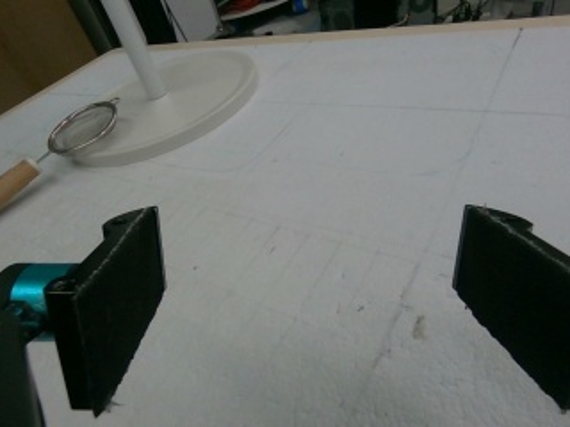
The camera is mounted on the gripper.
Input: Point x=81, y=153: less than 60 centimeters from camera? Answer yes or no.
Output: yes
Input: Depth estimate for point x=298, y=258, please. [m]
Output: Roughly 0.198 meters from the viewpoint.
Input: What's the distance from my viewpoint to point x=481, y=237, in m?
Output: About 0.092 meters from the camera.
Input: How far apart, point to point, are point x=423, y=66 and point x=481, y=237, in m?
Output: Estimated: 0.266 meters.
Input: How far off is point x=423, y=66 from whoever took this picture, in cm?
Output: About 31.7 centimeters.
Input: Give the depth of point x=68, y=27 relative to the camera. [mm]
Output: The depth is 1839 millimeters.
